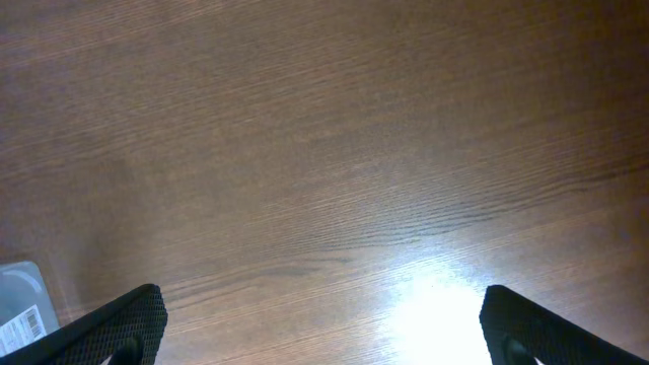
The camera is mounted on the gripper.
whats the distance gripper tips -> the barcode label @ (x=23, y=330)
Give it in centimeters. Number only.
=> 35.3
